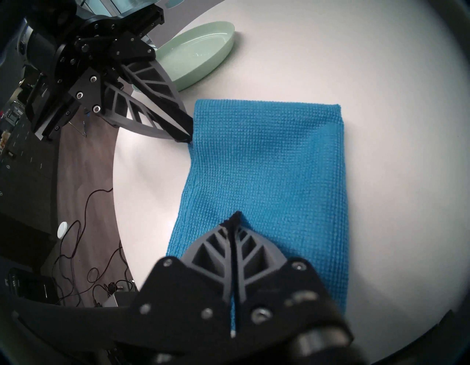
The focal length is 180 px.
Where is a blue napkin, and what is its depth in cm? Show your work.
Pixel: (266, 160)
Edges: (187, 178), (347, 209)
Size in pixels = √((347 − 187)² + (209 − 178)²) = 163 px
Real size ≈ 11.7 cm
Depth = focal length × real size / size in pixels = 180 × 11.7 / 163 = 12.9 cm
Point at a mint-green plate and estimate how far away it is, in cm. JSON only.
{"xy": [188, 57], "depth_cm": 28.1}
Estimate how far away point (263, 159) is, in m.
0.129
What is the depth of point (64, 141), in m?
2.511
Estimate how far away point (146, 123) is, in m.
0.137
